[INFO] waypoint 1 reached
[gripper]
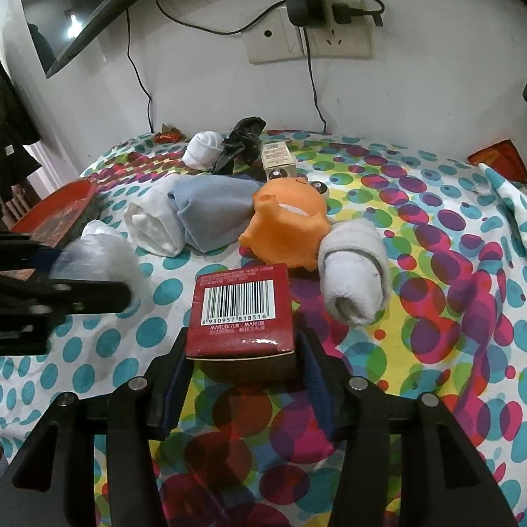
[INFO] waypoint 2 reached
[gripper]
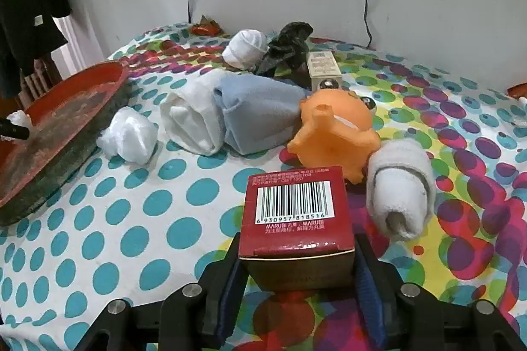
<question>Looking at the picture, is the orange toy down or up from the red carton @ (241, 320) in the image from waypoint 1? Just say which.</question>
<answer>Up.</answer>
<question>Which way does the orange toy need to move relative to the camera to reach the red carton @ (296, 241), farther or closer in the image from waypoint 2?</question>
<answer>Closer.</answer>
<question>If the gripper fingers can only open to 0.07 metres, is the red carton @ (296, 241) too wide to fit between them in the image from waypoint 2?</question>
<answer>No.</answer>
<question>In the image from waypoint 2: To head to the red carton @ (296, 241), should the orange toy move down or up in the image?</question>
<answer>Down.</answer>
